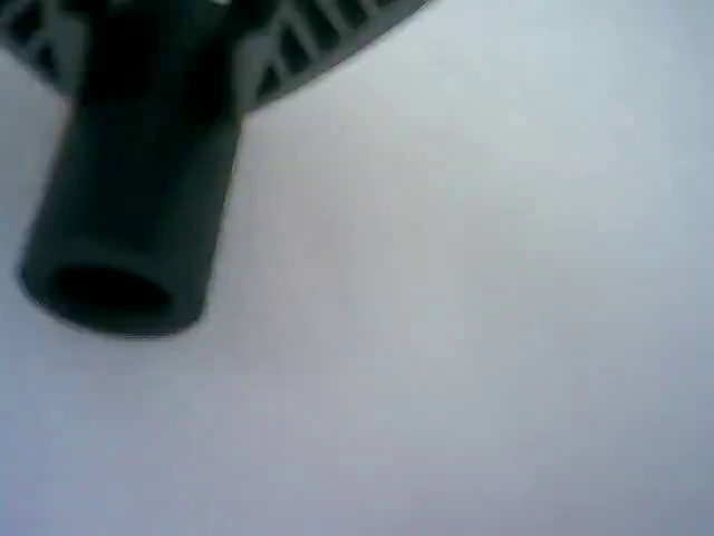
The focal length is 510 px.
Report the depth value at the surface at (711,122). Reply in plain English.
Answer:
Approximately 0.119 meters.
